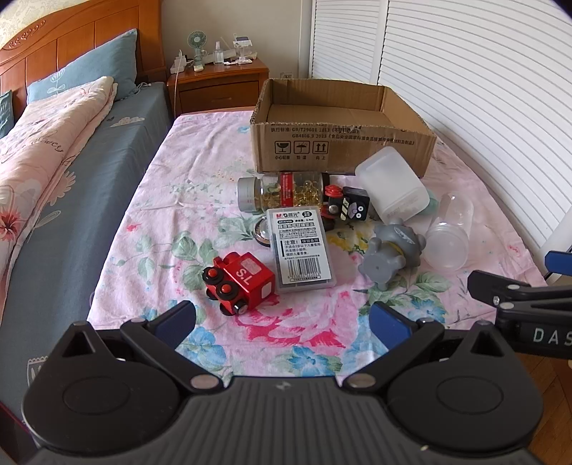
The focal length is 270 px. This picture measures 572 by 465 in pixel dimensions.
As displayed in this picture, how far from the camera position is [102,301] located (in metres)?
0.226

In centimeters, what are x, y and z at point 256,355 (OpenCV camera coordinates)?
(-2.2, 9.3, 20.1)

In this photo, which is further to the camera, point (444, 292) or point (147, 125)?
point (147, 125)

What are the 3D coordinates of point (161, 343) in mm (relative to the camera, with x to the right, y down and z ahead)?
(-40, 34, 77)

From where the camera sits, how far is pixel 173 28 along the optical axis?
3.350 ft

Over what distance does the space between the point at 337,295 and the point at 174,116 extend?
3.974 feet

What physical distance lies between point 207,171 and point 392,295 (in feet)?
0.970

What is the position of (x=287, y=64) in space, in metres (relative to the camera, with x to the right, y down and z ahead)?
(0.024, -1.090, 1.402)

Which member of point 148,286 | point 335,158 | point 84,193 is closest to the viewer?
point 148,286

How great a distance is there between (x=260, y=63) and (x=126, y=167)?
3.077ft

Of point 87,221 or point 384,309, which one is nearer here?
point 384,309

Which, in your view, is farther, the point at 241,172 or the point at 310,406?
the point at 241,172

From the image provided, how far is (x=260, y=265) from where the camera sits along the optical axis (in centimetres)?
22.9

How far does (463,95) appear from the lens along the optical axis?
464 millimetres

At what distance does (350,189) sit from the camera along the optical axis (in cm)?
29.6

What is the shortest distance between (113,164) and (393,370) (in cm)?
71.6

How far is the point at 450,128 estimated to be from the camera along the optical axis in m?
0.545

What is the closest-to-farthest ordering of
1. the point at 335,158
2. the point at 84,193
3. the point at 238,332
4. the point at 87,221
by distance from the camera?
the point at 238,332
the point at 335,158
the point at 87,221
the point at 84,193

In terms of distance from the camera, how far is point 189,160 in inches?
15.46

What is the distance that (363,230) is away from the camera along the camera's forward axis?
0.954 feet

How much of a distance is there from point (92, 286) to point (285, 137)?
14.38 inches

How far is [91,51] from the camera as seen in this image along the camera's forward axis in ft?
2.543

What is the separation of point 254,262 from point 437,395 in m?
0.193
